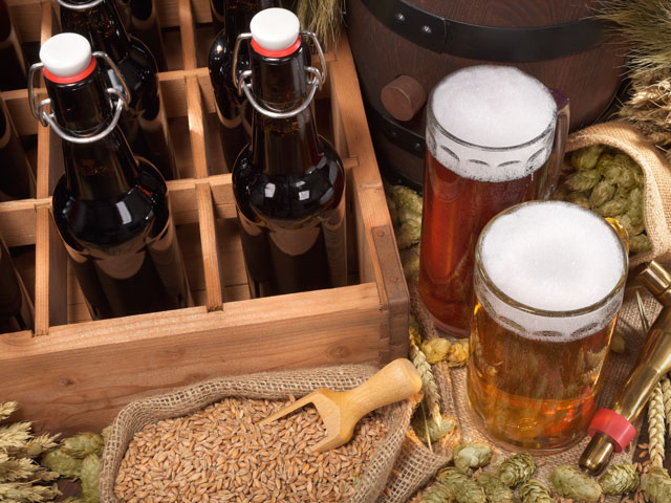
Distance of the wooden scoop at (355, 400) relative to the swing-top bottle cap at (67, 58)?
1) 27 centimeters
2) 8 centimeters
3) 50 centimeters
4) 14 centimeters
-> 1) 27 centimeters
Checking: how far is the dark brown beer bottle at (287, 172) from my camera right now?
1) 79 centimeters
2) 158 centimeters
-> 1) 79 centimeters
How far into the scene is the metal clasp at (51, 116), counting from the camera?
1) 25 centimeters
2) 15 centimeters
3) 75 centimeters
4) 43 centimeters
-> 3) 75 centimeters
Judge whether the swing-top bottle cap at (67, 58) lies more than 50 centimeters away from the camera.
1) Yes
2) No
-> 1) Yes
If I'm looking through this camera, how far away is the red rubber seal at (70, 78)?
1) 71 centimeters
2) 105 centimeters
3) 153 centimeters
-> 1) 71 centimeters
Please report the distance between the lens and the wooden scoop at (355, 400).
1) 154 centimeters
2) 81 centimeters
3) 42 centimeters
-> 2) 81 centimeters
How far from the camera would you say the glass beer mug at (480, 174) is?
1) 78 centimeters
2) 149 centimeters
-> 1) 78 centimeters
